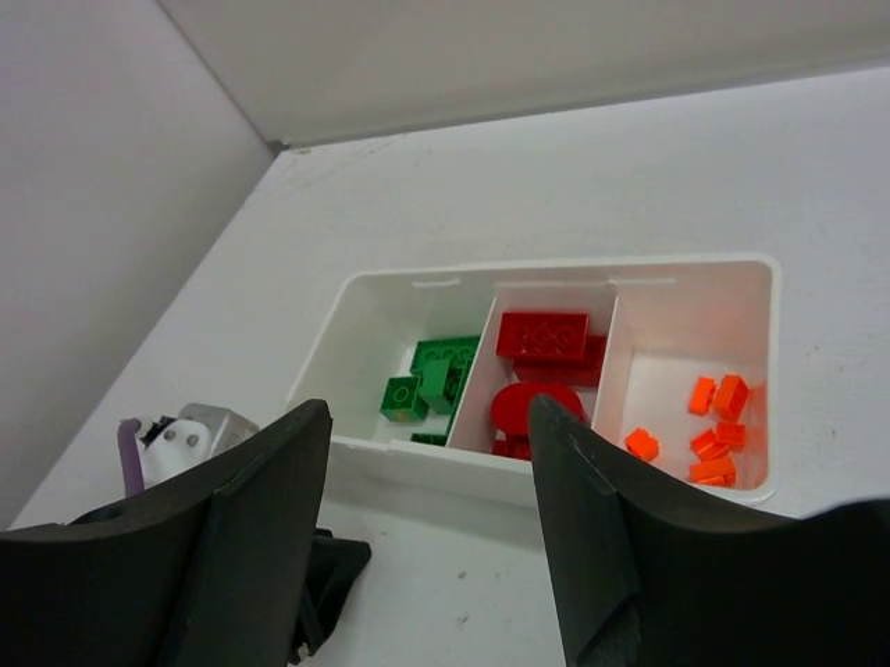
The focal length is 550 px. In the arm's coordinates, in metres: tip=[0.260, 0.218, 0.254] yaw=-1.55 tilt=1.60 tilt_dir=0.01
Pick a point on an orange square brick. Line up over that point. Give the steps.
Orange square brick: at (641, 443)
Spot straight below the gripper: (610, 619)
Gap right in the picture ≈ 0.043 m
Gap up in the picture ≈ 0.090 m
Picture right, in the arm's axes = (cos(yaw), sin(yaw)) = (cos(-1.55), sin(-1.55)) = (0.021, -1.000)
Picture up, in the arm's axes = (-sin(yaw), cos(yaw)) = (1.000, 0.021)
Move = gap right × picture right + gap up × picture up = 0.043 × (0.021, -1.000) + 0.090 × (1.000, 0.021) = (0.091, -0.041) m
Goal = tip + move = (0.260, 0.218) + (0.091, -0.041) = (0.351, 0.177) m
Length of the move = √(0.091² + (-0.041)²) = 0.100 m
Lined up before moving (within 0.02 m)? 0.100 ≥ 0.02, so no
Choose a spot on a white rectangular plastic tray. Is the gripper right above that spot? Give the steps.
White rectangular plastic tray: at (682, 318)
Spot straight below the gripper: (610, 619)
Gap right in the picture ≈ 0.088 m
Gap up in the picture ≈ 0.155 m
Picture right, in the arm's axes = (cos(yaw), sin(yaw)) = (cos(-1.55), sin(-1.55)) = (0.021, -1.000)
Picture up, in the arm's axes = (-sin(yaw), cos(yaw)) = (1.000, 0.021)
Move = gap right × picture right + gap up × picture up = 0.088 × (0.021, -1.000) + 0.155 × (1.000, 0.021) = (0.157, -0.085) m
Goal = tip + move = (0.260, 0.218) + (0.157, -0.085) = (0.417, 0.133) m
Length of the move = √(0.157² + (-0.085)²) = 0.179 m
Lined up (within 0.02 m)? 0.179 ≥ 0.02, so no
